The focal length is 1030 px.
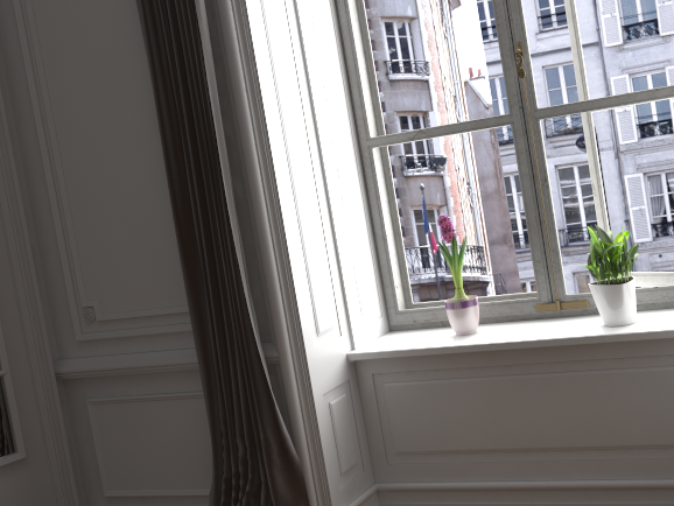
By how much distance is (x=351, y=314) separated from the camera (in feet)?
13.3

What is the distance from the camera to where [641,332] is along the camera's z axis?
11.4ft

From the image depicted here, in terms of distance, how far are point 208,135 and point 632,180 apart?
3.75 meters

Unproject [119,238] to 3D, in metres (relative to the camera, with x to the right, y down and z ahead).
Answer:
(-0.85, -0.06, 4.06)

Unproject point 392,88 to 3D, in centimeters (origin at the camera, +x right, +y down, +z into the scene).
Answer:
(38, -113, 700)

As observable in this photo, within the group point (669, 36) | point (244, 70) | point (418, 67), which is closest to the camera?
point (244, 70)

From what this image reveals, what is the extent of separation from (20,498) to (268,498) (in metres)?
1.05

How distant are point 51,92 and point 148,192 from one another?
59 cm

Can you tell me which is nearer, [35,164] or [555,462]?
[555,462]

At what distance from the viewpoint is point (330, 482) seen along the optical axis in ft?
12.5

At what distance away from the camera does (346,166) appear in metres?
4.16

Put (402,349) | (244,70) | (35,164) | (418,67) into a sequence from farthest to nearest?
1. (418,67)
2. (35,164)
3. (402,349)
4. (244,70)

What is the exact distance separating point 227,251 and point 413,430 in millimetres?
1017

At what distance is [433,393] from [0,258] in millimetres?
1759

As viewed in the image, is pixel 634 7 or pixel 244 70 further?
pixel 634 7

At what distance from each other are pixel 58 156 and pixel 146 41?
697mm

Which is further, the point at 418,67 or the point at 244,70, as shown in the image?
the point at 418,67

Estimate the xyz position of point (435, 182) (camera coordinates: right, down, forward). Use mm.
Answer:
(675, -483, 7021)

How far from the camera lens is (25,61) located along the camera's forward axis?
4.12 meters

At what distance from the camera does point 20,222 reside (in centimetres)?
412

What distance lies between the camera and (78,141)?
4081 mm

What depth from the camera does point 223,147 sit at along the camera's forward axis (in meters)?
3.62

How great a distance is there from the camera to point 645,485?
141 inches
